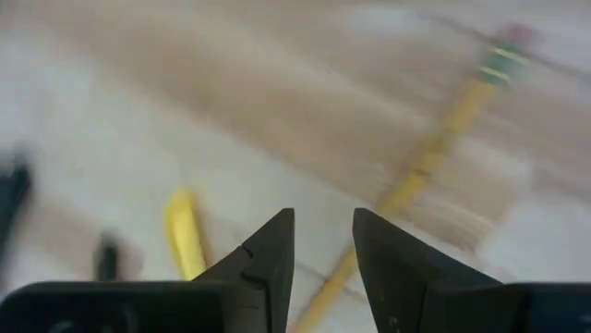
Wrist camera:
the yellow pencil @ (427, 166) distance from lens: 13 cm
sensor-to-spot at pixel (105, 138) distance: 17 cm
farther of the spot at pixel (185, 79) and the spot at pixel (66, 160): The spot at pixel (66, 160)
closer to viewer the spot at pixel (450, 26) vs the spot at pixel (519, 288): The spot at pixel (519, 288)
